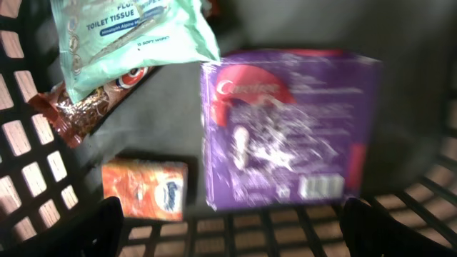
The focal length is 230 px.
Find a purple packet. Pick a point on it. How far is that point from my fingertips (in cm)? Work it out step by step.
Where the fingertips would meet: pixel (228, 211), depth ≈ 9.5 cm
Purple packet: pixel (288, 98), depth ≈ 16.0 cm
Ahead = object depth − fingertip depth = 16.0 − 9.5 = 6.5 cm
Right of the fingertips ≈ 4.1 cm
Down from the fingertips ≈ -5.4 cm
Distance = √(ahead² + right² + down²) = √(6.5² + 4.1² + (-5.4)²) = 9.4 cm
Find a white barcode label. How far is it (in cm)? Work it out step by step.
Location: (323, 186)
Edge pixels: (299, 186), (343, 186)
Size in pixels = 343 − 299 = 44 px
Physical size ≈ 3.5 cm
Depth = focal length × physical size / size in pixels = 230 × 3.5 / 44 = 18.3 cm
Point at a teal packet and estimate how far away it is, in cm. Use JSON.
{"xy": [121, 36], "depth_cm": 14.8}
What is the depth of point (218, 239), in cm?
20.9
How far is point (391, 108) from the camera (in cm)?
21.7
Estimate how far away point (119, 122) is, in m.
0.220
